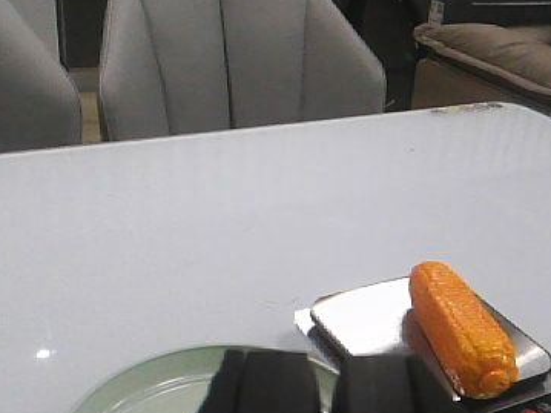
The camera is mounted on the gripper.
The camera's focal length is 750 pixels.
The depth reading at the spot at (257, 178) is 86 centimetres.
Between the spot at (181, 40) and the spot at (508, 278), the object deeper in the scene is the spot at (181, 40).
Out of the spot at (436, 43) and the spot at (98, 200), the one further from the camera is the spot at (436, 43).
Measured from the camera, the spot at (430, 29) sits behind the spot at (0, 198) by 126 centimetres.
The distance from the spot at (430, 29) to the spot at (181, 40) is 100 centimetres.
